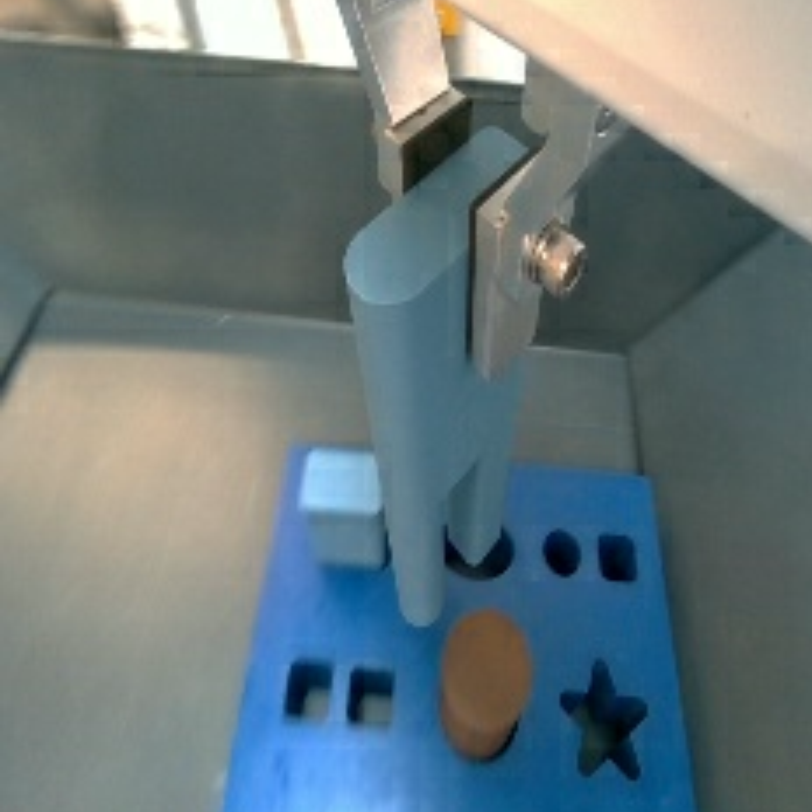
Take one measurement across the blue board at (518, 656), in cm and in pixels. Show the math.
Physical size ≈ 22.6 cm
Edge pixels: (253, 656), (670, 656)
Apparent size = 670 - 253 = 417 px
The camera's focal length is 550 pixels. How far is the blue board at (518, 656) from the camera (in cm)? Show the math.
Distance from the camera = focal length · physical size / apparent size = 550 · 22.6 / 417 = 29.8 cm
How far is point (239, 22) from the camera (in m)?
0.399
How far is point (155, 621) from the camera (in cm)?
34.6
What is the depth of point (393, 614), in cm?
30.3
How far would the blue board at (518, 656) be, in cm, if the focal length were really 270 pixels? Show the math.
Distance from the camera = focal length · physical size / apparent size = 270 · 22.6 / 417 = 14.6 cm
